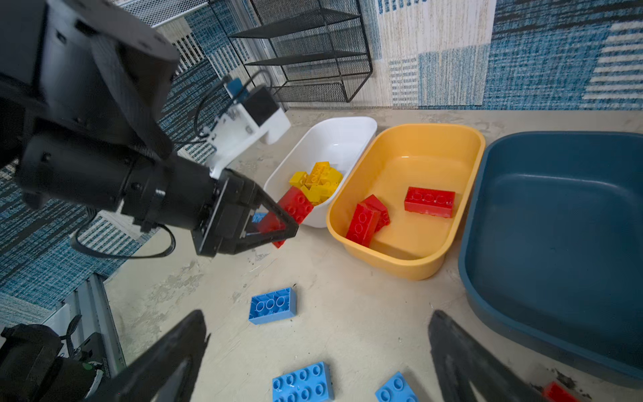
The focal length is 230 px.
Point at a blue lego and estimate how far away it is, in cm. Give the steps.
Location: (306, 384)
Endpoints: (272, 389), (330, 380)
Size in pixels = sqrt((330 - 272)^2 + (389 - 380)^2) = 59 px
Physical size: about 6.6 cm
Distance from the camera = focal length * physical size / size in pixels = 230 * 6.6 / 59 = 25.7 cm
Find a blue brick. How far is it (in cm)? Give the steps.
Location: (273, 306)
Endpoints: (250, 311), (296, 301)
Size in pixels = sqrt((296 - 250)^2 + (311 - 301)^2) = 47 px
Physical size: about 7.1 cm
Distance from the camera = focal length * physical size / size in pixels = 230 * 7.1 / 47 = 34.7 cm
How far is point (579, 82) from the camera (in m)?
0.373
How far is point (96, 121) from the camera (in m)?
0.130
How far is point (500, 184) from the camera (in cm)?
32.7
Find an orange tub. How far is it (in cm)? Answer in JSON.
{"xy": [418, 155], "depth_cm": 41.6}
